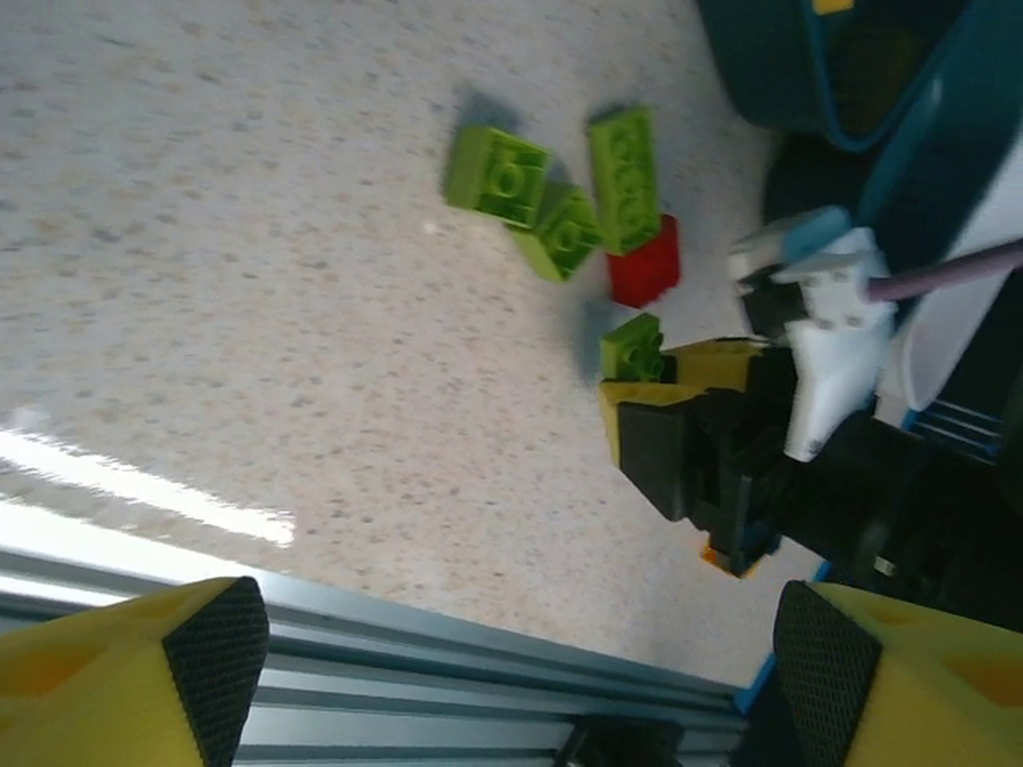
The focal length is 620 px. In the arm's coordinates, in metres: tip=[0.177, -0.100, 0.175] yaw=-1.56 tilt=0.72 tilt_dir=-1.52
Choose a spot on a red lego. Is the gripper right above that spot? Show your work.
Red lego: at (644, 272)
Where the gripper would land: (195, 324)
Gap right in the picture ~ 0.208 m
Gap up in the picture ~ -0.015 m, after correcting for the viewing angle (in raw pixels, the point is above the landing spot)
Picture right, in the arm's axes = (cos(yaw), sin(yaw)) = (cos(-1.56), sin(-1.56)) = (0.011, -1.000)
Picture up, in the arm's axes = (-sin(yaw), cos(yaw)) = (1.000, 0.011)
Move = gap right * picture right + gap up * picture up = 0.208 * (0.011, -1.000) + (-0.015) * (1.000, 0.011) = (-0.013, -0.208) m
Goal = tip + move = (0.177, -0.100) + (-0.013, -0.208) = (0.164, -0.308) m
Length of the move = sqrt((-0.013)**2 + (-0.208)**2) = 0.208 m
Lined up (within 0.02 m)? 0.208 >= 0.02, so no
